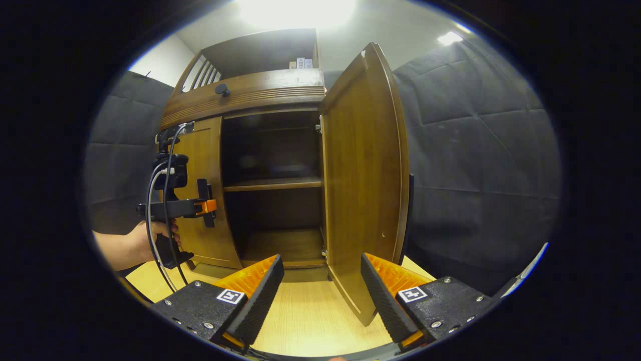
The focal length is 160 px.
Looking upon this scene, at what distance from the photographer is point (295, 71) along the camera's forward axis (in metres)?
0.36

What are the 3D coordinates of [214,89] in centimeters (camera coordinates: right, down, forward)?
(-32.5, -32.7, 32.5)

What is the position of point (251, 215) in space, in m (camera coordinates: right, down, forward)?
(-0.332, 0.168, 0.696)

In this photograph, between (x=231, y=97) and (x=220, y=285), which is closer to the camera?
(x=220, y=285)

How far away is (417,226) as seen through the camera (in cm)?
72.8

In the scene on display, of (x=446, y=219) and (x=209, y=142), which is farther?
(x=446, y=219)

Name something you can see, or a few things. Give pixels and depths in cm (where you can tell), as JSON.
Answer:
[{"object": "pale wooden floor", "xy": [306, 321]}, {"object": "shoe cabinet", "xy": [251, 95], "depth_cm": 34.8}]

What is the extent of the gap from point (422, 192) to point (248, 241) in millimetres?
848

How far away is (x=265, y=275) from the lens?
0.10m

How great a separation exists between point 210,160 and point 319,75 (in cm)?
41.2

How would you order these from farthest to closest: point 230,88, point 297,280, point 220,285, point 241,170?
point 241,170, point 297,280, point 230,88, point 220,285

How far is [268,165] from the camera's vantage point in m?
0.64

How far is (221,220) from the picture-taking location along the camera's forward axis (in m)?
0.37

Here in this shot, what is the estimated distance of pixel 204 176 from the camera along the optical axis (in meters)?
0.35

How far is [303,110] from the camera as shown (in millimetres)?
380

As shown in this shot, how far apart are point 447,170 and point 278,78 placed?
0.78 meters

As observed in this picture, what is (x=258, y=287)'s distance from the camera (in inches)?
3.37

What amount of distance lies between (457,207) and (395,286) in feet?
2.33
